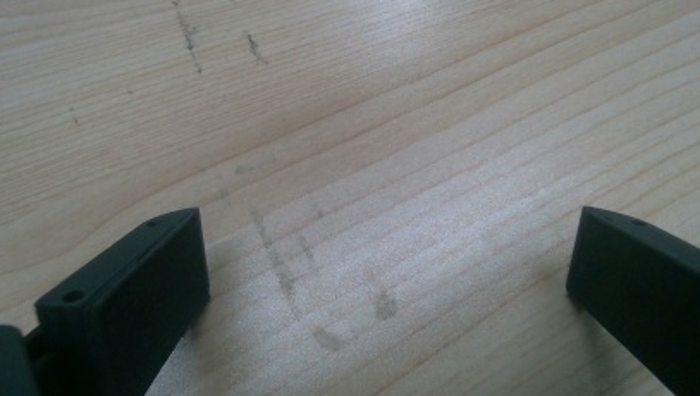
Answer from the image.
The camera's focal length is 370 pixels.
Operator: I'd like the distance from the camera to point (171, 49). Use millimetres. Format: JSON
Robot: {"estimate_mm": 139}
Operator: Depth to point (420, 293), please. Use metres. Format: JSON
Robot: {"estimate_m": 0.102}
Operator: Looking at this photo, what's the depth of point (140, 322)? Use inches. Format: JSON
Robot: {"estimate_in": 2.5}
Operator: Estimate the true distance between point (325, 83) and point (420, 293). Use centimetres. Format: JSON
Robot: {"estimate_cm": 7.8}
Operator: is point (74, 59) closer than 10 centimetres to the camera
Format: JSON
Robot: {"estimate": false}
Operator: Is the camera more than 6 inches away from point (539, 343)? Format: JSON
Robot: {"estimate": false}
